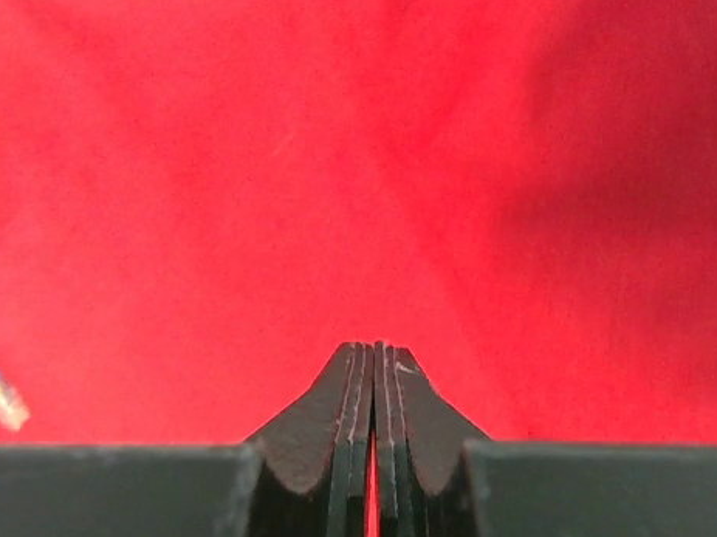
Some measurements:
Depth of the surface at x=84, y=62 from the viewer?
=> 22.8 cm
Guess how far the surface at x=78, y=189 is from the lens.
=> 27.0 cm
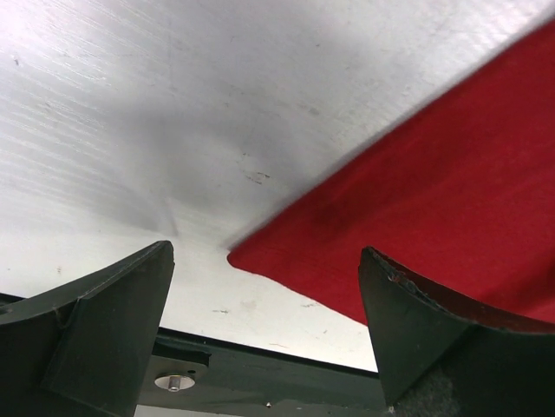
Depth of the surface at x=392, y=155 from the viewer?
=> 13.0 cm
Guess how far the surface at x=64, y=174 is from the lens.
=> 12.7 cm
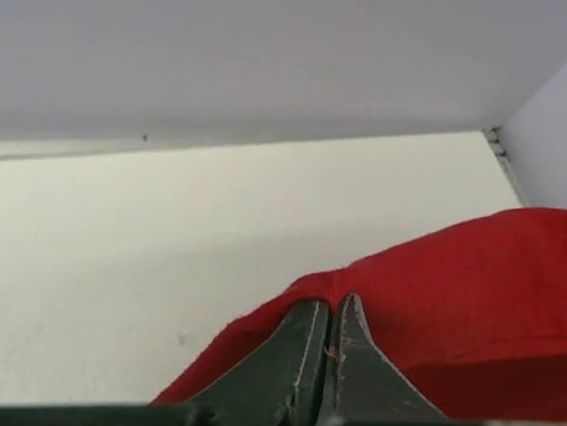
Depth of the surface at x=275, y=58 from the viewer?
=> 72.7 cm
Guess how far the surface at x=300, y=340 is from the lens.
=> 10.5 cm
